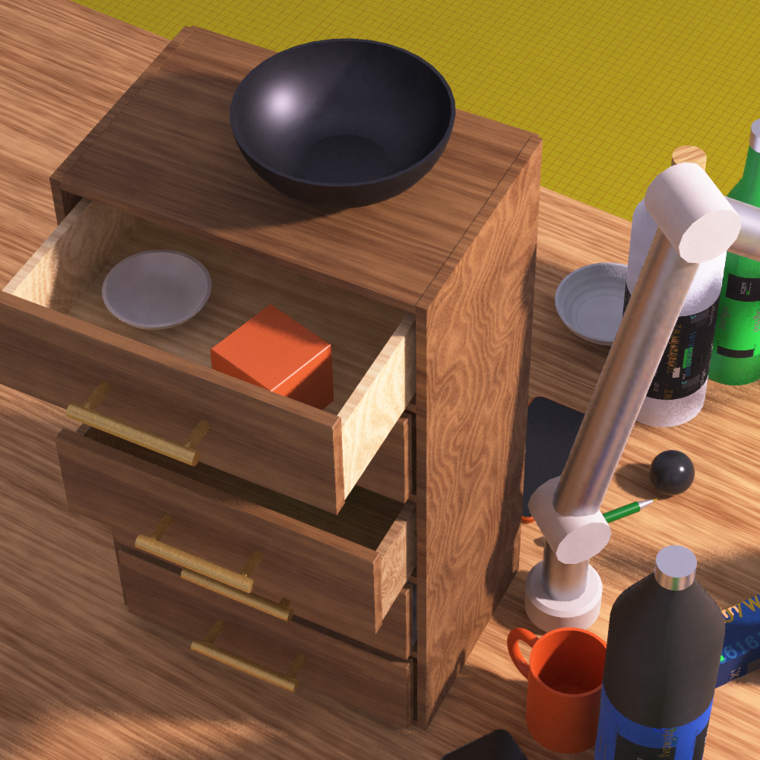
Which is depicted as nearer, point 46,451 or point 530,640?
point 530,640

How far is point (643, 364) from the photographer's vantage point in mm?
1666

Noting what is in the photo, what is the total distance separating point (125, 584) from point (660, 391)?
0.541 metres

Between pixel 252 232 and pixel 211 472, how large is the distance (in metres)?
0.312

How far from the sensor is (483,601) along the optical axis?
73.03 inches

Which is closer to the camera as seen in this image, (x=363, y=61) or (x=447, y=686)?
(x=363, y=61)

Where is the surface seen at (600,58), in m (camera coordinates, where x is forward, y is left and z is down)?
(3.594, -0.376, -0.547)

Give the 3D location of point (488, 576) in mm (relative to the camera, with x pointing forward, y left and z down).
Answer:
(1840, -94, 171)

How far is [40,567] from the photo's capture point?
76.60 inches

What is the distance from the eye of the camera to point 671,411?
2032 millimetres

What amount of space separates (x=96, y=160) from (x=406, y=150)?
0.226m

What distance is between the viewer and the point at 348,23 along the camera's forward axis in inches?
144.48

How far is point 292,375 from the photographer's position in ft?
4.760

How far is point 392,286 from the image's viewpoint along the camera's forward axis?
4.756ft

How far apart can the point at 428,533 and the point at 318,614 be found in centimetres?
17.4

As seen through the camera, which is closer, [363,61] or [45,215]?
[363,61]

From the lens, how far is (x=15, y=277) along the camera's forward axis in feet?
4.922
